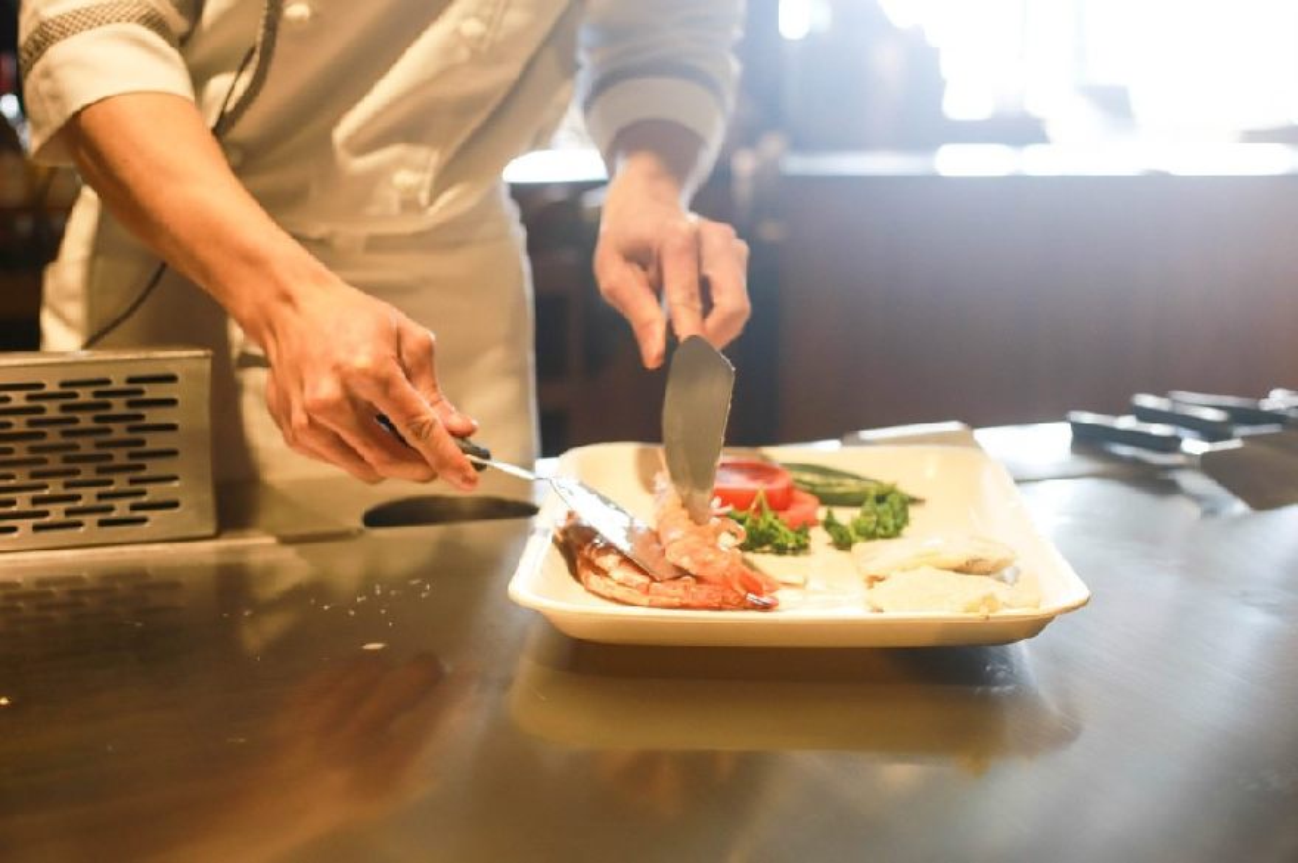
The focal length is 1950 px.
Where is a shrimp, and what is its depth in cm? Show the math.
Location: (639, 581)
Endpoints: (561, 548), (773, 607)
Apparent size = sqrt((773 - 561)^2 + (607 - 548)^2) = 220 px
Physical size ≈ 12.4 cm
Distance = focal length * physical size / apparent size = 1950 * 12.4 / 220 = 109.9 cm
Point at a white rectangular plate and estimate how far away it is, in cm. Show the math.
Location: (823, 568)
Endpoints: (518, 568), (1058, 555)
Apparent size = sqrt((1058 - 518)^2 + (568 - 555)^2) = 540 px
Physical size ≈ 31.3 cm
Distance = focal length * physical size / apparent size = 1950 * 31.3 / 540 = 113.0 cm
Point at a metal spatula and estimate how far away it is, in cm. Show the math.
Location: (696, 422)
Endpoints: (692, 520), (699, 337)
Apparent size = sqrt((699 - 692)^2 + (520 - 337)^2) = 183 px
Physical size ≈ 11.8 cm
Distance = focal length * physical size / apparent size = 1950 * 11.8 / 183 = 125.7 cm
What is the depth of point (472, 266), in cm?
157.5
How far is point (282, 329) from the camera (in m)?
1.171
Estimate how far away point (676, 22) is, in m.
1.614
